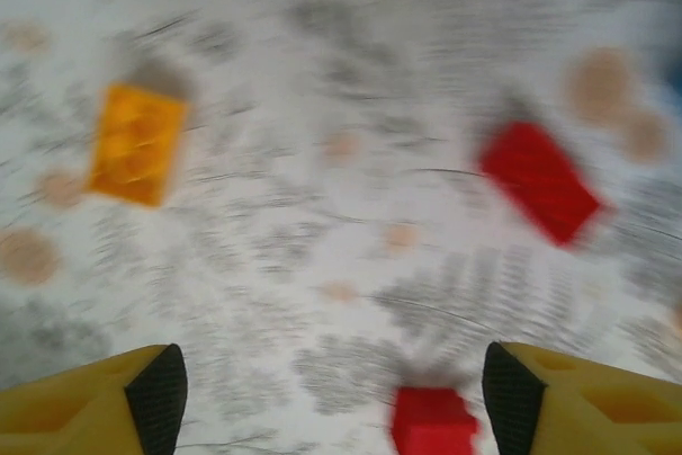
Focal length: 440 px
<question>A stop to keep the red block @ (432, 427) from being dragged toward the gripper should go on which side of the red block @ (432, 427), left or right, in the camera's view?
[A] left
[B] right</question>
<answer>A</answer>
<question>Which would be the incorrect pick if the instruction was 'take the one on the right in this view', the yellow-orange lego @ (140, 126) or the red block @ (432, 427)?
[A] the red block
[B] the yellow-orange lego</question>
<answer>B</answer>
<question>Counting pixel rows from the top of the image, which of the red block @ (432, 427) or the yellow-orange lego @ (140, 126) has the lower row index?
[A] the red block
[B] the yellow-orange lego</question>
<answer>B</answer>
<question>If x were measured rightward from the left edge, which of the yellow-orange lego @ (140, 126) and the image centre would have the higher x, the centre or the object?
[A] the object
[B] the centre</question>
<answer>B</answer>
